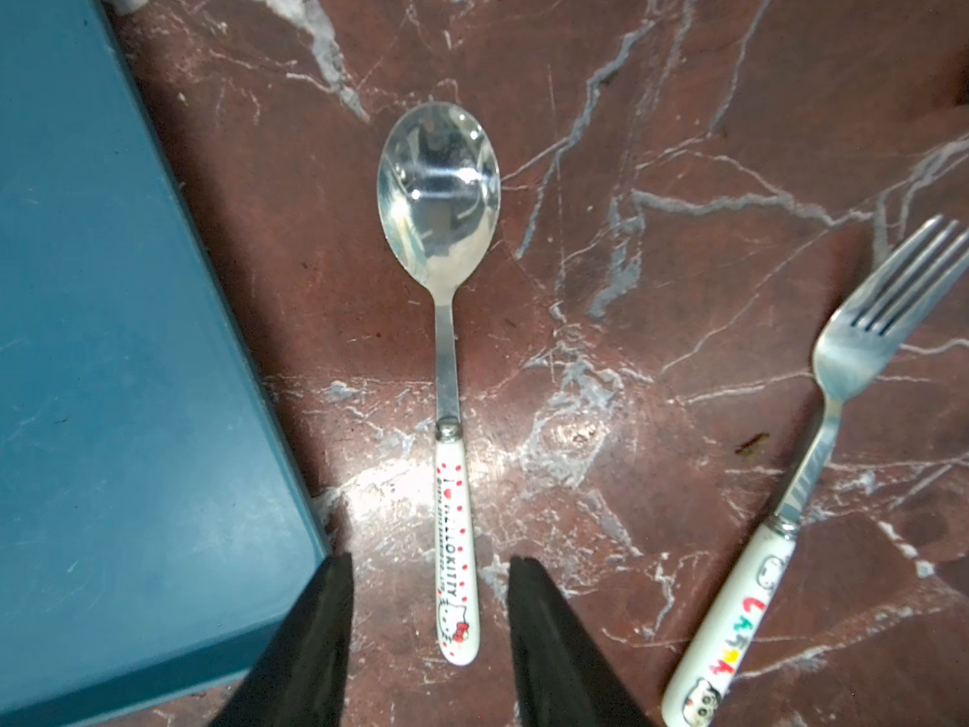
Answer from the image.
Is the matching fork on the gripper's right or left side? right
tcp to the spoon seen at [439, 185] along the approach axis, how far 60 millimetres
What depth would a depth sensor at the camera report for the matching fork? 133 millimetres
